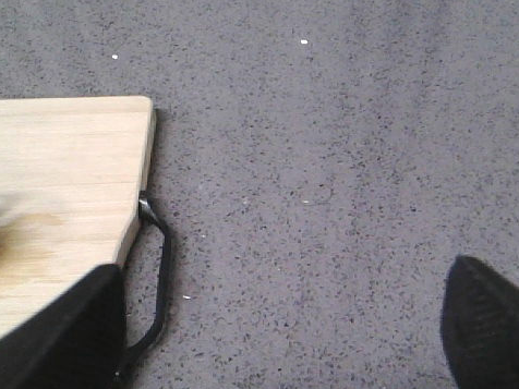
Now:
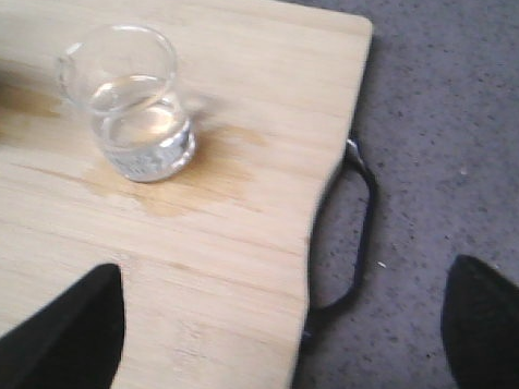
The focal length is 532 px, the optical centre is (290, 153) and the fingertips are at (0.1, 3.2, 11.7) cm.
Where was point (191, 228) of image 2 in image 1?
out of view
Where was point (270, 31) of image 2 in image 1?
[59, 124]
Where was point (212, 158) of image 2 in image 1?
[12, 247]
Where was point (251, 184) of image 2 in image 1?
[51, 260]
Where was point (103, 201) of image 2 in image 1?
out of view
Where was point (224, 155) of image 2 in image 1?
[23, 241]
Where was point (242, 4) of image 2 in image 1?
[30, 107]
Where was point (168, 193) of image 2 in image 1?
out of view
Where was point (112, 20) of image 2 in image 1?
out of view
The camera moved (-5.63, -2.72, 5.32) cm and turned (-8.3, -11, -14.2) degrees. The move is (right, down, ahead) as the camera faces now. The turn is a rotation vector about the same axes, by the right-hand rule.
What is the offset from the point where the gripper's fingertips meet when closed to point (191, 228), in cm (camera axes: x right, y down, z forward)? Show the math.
Match in image 1: out of view, so can't triangulate
Depth by eye ≈ 24.5 cm
Right of the camera = (x - centre x) * depth / focal length = (191 - 290) * 24.5 / 532 = -4.6 cm
Down from the camera = (y - centre y) * depth / focal length = (228 - 153) * 24.5 / 532 = 3.5 cm
From the fingertips = (right, down, depth) - fingertips = (-4.6, 3.5, 24.5) - (0.1, 3.2, 11.7) = (-4.7, 0.3, 12.8) cm
Between the fingers? no
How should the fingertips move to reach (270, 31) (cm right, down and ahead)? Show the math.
Match in image 1: (59, 124)
Lens distortion: small
Without the rotation = (59, 124) rotated by (8.3, 11, 14.2) degrees = (190, 8)
Disparity in x = 190 - 270 = -80 px
Pixels from centre = 190 - 290 = -100 px
Depth = (focal length * move right - pixels from centre * move ahead) / disparity = (532 * (-5.63) - (-100) * 5.32) / (-80) = (-2995.16 - (-532)) / (-80) = -2463.16 / (-80) = 30.8 cm
Right of the camera = (x - centre x) * depth / focal length = (270 - 290) * 30.8 / 532 = -1.2 cm
Down from the camera = (y - centre y) * depth / focal length = (31 - 153) * 30.8 / 532 = -7.1 cm
From the fingertips = (right, down, depth) - fingertips = (-1.2, -7.1, 30.8) - (0.1, 3.2, 11.7) = (-1.3, -10.3, 19.1) cm
Between the fingers? no
